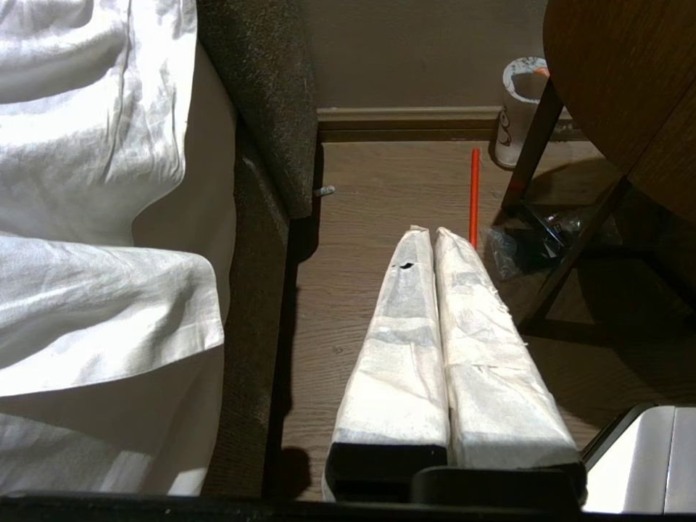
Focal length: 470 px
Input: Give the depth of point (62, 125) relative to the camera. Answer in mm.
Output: ~225 mm
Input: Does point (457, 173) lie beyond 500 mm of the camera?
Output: Yes
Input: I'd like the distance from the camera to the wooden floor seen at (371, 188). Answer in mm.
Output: ~903 mm
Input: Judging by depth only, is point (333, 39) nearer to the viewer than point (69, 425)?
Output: No
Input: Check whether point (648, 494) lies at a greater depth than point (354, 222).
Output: No
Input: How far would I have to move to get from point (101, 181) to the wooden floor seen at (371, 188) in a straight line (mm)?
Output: ~692 mm
